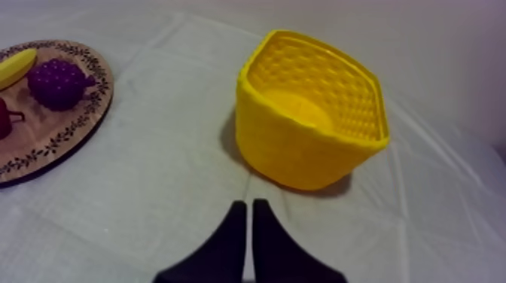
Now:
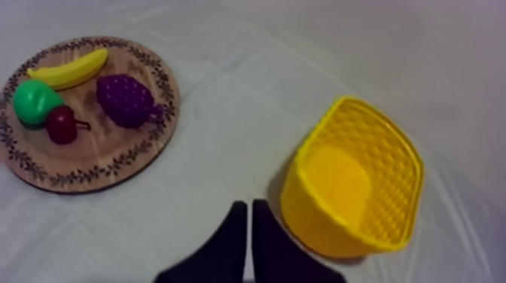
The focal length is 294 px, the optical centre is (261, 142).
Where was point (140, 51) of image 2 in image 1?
[68, 45]
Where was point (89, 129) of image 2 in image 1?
[24, 120]
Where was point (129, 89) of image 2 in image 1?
[58, 68]
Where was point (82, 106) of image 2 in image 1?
[15, 102]
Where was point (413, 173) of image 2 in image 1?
[369, 89]
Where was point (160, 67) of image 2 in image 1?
[88, 54]
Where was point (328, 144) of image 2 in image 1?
[273, 88]
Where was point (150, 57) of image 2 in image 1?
[78, 48]
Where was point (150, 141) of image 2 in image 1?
[87, 115]
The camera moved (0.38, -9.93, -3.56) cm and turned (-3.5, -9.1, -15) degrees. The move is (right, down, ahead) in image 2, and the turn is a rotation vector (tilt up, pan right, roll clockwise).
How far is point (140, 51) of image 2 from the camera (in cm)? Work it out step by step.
Match in image 1: (68, 45)
Lens distortion: too large to triangulate
Estimated depth ≈ 45.6 cm
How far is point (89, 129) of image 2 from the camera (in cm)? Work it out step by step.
Match in image 1: (24, 120)
Lens distortion: too large to triangulate
Estimated depth ≈ 35.4 cm
